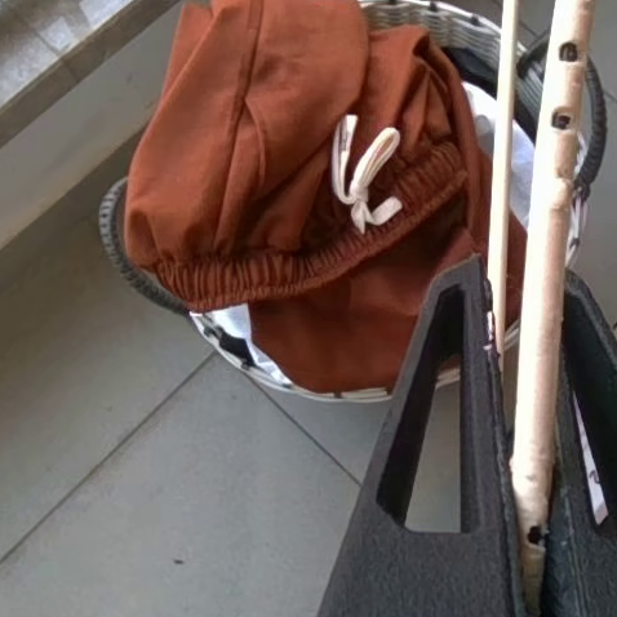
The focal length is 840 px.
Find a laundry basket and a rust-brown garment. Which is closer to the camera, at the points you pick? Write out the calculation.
Laundry basket: pixel (466, 35), depth ≈ 78.3 cm
Rust-brown garment: pixel (243, 235), depth ≈ 59.1 cm
Compare the depths: 59.1 < 78.3
Answer: rust-brown garment
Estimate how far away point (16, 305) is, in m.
1.03
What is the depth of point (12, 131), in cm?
83.9
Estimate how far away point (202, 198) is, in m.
0.57
